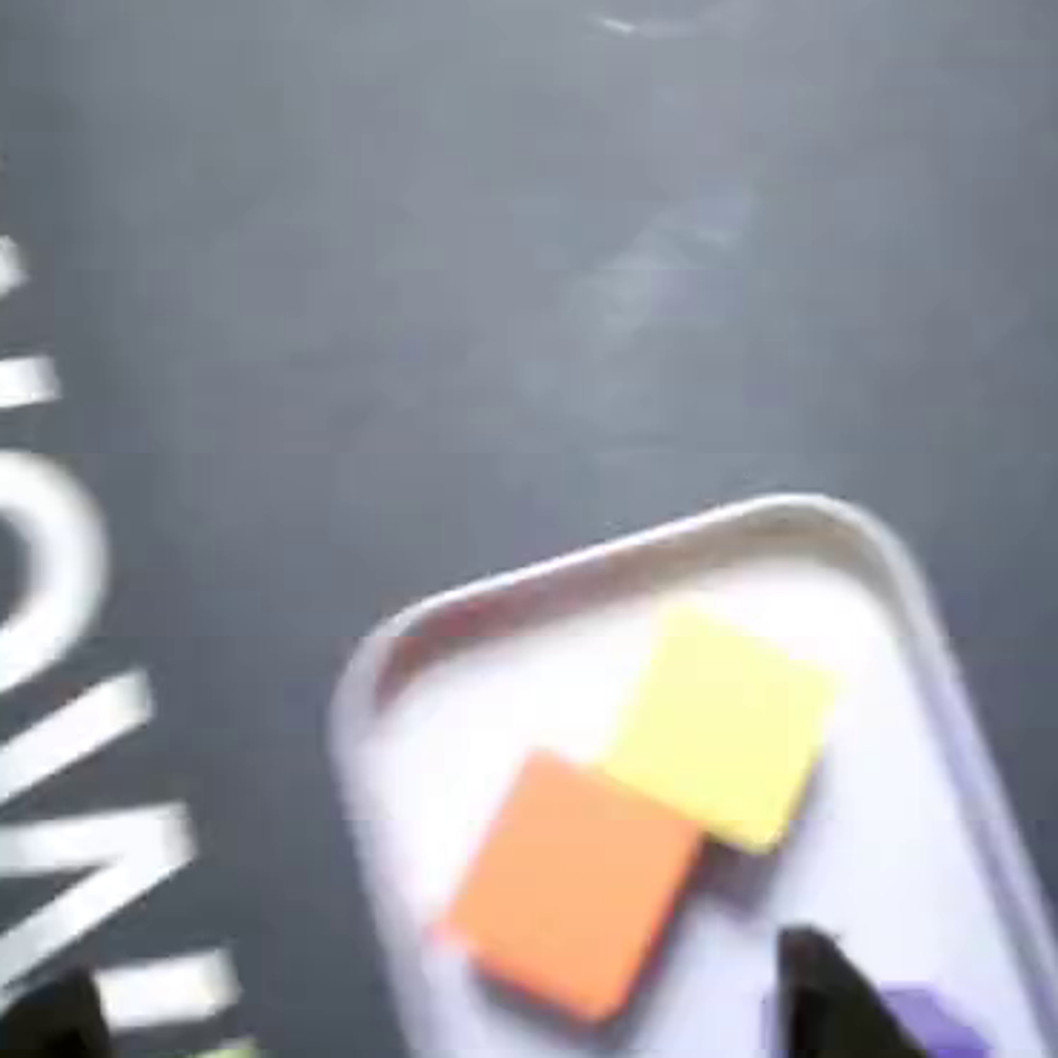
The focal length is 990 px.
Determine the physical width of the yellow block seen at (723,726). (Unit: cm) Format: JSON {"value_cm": 2.5}
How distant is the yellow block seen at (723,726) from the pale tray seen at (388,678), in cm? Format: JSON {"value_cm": 5.0}
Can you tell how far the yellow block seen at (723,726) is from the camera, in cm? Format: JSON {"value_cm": 13.3}
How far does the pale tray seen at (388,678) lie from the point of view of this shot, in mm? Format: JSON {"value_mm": 146}
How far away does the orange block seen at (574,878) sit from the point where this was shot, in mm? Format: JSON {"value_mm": 129}
